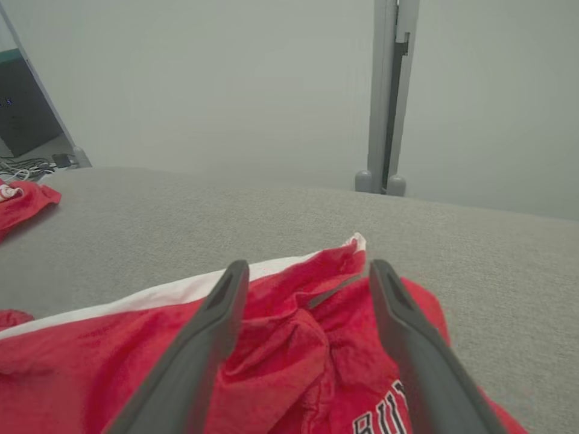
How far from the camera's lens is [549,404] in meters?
0.150

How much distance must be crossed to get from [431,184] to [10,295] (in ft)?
2.239

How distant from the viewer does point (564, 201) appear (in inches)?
21.16

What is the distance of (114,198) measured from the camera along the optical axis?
422mm

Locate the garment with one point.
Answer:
[291, 344]

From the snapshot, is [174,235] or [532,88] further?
[532,88]

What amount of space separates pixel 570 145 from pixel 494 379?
53.2 cm

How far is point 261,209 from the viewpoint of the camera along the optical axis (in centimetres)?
35.7

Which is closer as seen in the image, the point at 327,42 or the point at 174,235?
the point at 174,235

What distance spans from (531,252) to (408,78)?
40.3 cm

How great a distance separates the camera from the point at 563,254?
25.1 cm

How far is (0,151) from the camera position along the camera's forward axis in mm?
1780

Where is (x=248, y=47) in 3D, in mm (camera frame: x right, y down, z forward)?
(-84, -346, 640)

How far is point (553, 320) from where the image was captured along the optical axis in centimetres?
19.4

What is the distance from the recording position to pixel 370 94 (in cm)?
59.6

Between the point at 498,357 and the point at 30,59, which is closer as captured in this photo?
the point at 498,357

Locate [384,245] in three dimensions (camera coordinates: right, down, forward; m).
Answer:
(0.090, 0.027, 0.279)

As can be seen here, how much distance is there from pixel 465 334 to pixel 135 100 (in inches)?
36.48
